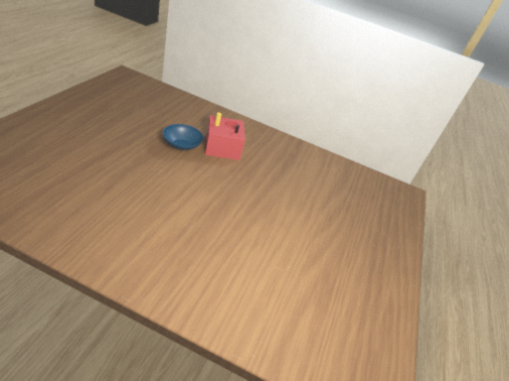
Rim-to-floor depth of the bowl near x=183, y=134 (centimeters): 3
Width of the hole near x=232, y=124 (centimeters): 4
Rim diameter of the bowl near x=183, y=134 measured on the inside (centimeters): 10
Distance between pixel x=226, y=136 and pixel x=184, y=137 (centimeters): 13
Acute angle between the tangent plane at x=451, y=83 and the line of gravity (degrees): 0
